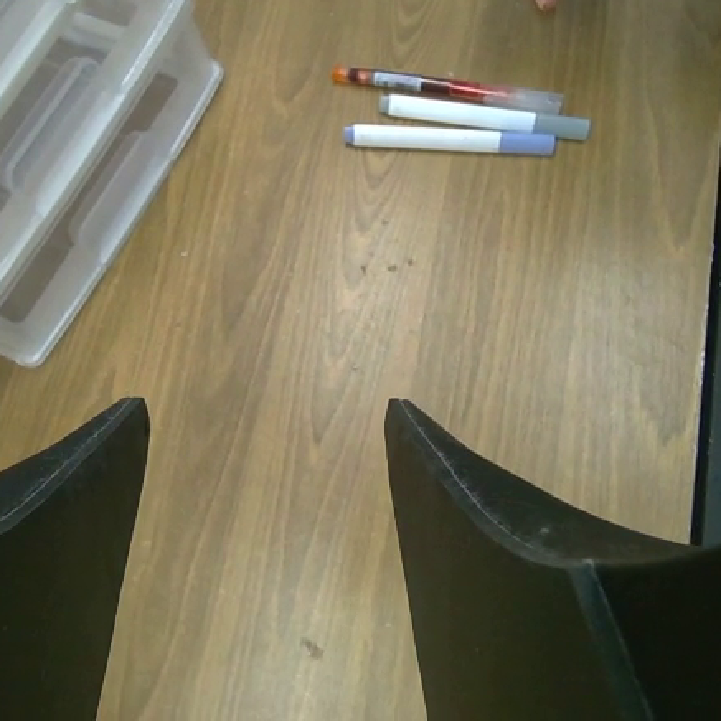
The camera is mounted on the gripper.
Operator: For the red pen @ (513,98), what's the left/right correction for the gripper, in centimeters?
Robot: Approximately 13.7 cm to the right.
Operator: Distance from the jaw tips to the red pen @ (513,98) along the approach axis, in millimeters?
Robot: Around 269 mm to go.
